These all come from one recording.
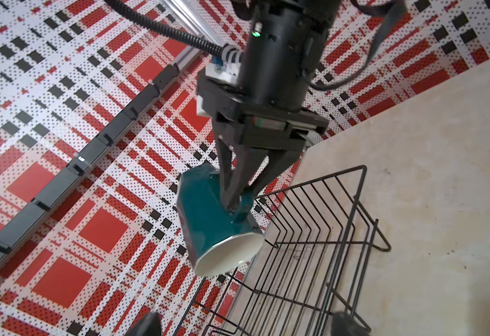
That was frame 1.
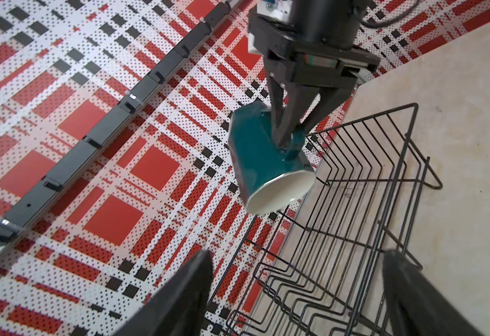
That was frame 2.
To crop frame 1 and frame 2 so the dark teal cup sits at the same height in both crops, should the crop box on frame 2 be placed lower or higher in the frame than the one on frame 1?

higher

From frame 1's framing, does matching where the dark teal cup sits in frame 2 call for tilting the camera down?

yes

